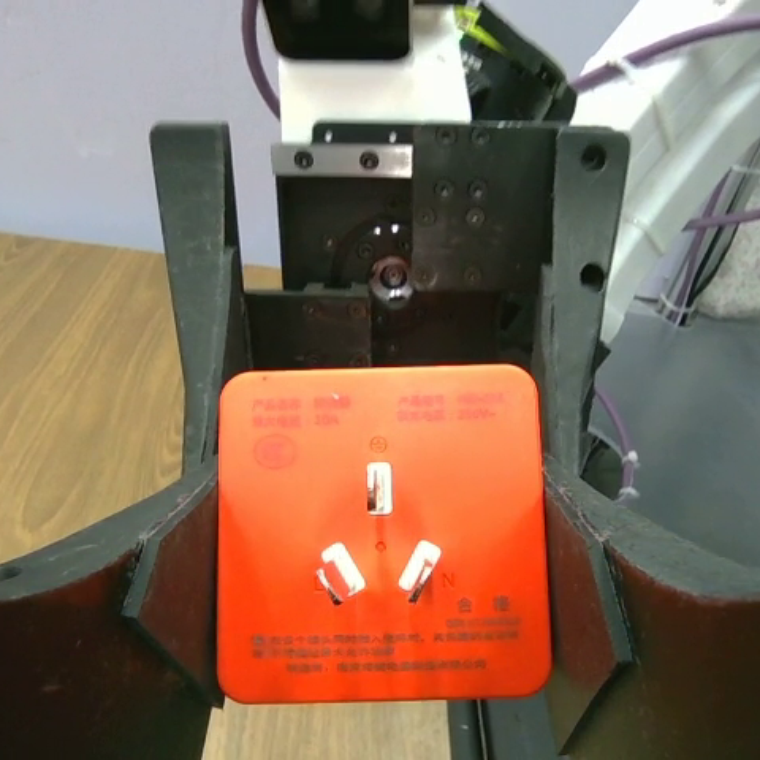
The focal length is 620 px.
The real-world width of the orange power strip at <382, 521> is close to 0.061 m.
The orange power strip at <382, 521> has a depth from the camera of 0.115 m.
